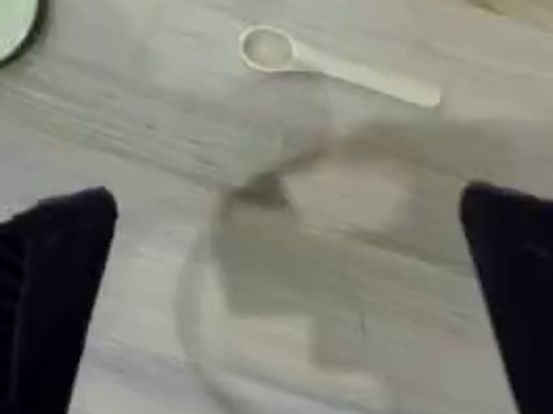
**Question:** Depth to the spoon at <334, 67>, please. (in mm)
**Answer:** 404

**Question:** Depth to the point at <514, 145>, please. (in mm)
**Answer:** 403

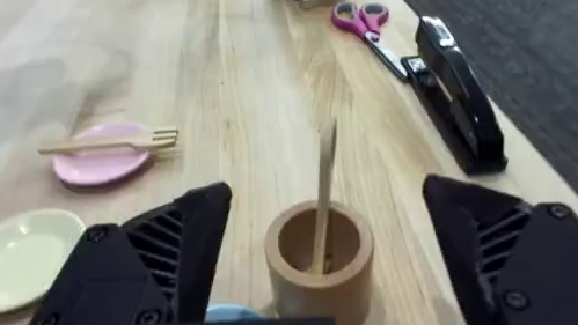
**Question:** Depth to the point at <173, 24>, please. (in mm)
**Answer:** 580

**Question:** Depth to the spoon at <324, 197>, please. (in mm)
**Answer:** 230

